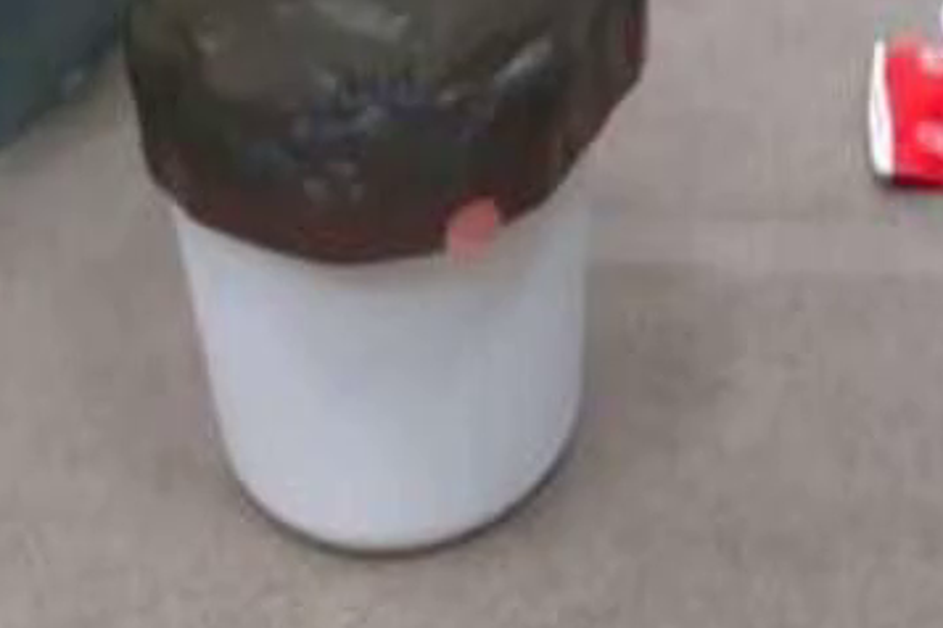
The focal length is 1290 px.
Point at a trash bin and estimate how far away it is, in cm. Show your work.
Location: (397, 212)
Endpoints: (146, 158), (636, 79)
Apparent size = sqrt((636 - 146)^2 + (158 - 79)^2) = 496 px
Physical size ≈ 23.7 cm
Distance from the camera = focal length * physical size / apparent size = 1290 * 23.7 / 496 = 61.6 cm
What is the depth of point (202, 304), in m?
0.677
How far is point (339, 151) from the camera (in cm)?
55.0
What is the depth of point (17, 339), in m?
0.890
